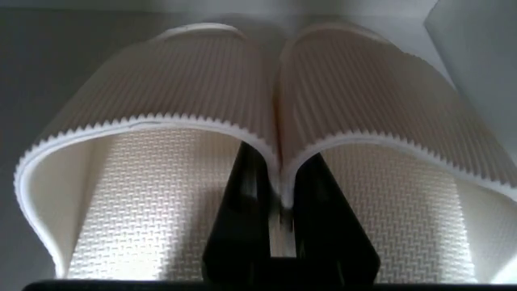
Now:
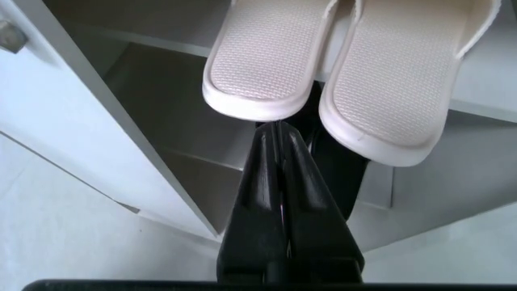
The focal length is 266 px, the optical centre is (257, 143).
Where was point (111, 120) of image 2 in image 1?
out of view
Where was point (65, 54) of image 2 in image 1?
out of view
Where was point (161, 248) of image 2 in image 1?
out of view
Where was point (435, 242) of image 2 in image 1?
out of view
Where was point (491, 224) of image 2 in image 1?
out of view
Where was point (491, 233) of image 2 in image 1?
out of view
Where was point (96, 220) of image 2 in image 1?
out of view
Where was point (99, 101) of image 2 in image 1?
out of view
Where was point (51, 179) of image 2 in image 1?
out of view
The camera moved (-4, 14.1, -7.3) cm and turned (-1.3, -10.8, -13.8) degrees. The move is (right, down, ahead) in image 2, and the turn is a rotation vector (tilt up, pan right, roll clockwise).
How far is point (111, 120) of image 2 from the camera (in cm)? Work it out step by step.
Same point in image 1: out of view, so can't triangulate
Depth ≈ 19.9 cm
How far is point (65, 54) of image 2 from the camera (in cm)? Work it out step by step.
Same point in image 1: out of view, so can't triangulate
Depth ≈ 14.8 cm
